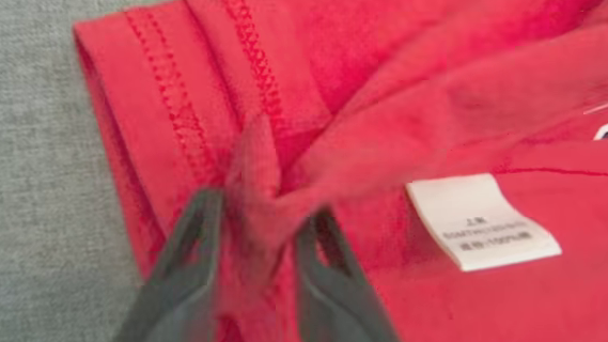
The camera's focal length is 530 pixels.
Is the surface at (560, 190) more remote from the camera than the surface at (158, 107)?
Yes.

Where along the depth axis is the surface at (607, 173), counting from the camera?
0.178 meters.

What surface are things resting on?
A grey, fabric-like surface

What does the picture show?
A gripper with two dark jaws is pinching a red garment that has a small printed label, on a grey surface.

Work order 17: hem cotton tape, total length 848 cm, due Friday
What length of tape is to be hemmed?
The work order calls for 848 cm of cotton tape.

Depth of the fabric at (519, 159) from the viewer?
0.167 meters.

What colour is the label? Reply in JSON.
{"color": "white"}

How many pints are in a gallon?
8 pints

